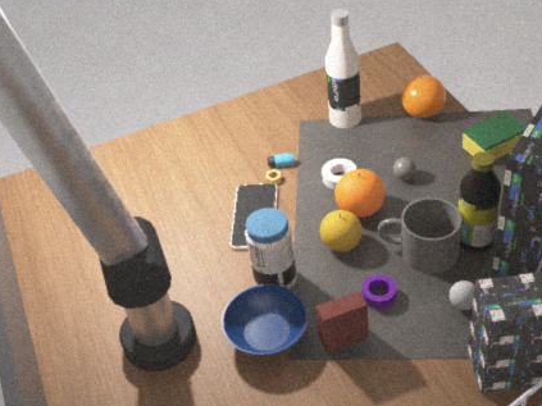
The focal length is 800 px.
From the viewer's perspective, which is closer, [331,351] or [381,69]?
[331,351]

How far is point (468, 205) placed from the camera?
1.21 meters

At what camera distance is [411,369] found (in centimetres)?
113.4

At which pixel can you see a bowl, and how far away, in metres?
(264, 319), 1.216 metres

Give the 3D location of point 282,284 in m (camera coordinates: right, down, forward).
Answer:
(0.018, 0.126, 1.234)

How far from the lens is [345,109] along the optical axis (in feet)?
4.88

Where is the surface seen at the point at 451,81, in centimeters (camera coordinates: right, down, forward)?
(57.7, -38.9, 257.5)

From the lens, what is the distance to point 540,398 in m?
1.08

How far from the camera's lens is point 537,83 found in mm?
2519

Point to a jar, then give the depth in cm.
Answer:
(271, 247), 117.1 cm

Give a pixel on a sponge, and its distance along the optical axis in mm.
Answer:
(493, 136), 1400 mm

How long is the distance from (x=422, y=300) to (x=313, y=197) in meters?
0.28

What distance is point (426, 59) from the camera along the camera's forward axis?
2.67 meters

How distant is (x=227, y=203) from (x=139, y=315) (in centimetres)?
35.2

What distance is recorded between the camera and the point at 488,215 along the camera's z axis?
121.3 centimetres

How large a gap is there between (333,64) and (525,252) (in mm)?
482

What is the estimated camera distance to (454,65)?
2631 mm

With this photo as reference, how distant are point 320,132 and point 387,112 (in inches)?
5.41
